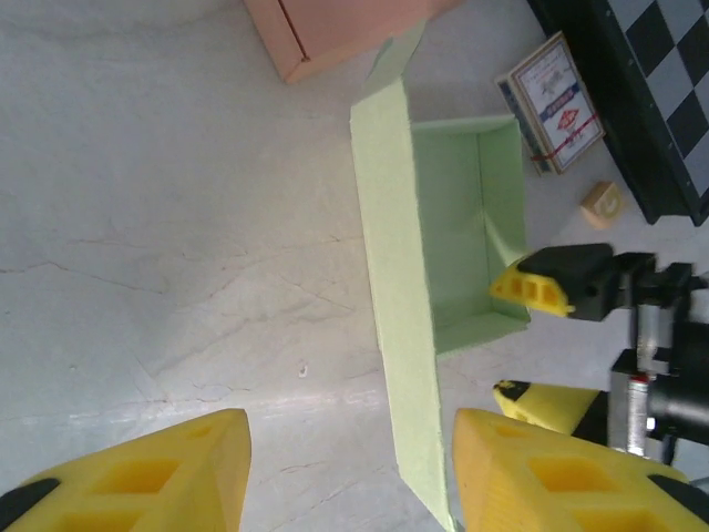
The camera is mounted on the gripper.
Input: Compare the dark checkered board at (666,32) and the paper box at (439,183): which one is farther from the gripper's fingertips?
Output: The dark checkered board
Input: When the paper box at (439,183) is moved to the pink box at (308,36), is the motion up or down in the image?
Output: Up
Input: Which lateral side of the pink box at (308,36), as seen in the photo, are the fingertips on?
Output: Right
